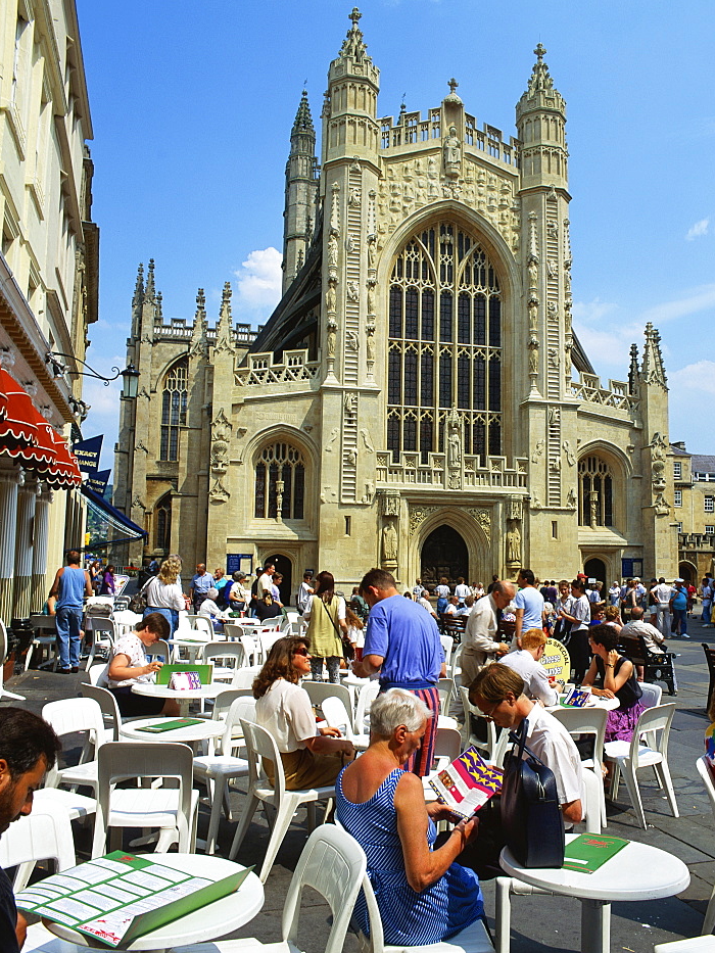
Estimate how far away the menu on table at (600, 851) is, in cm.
324.9
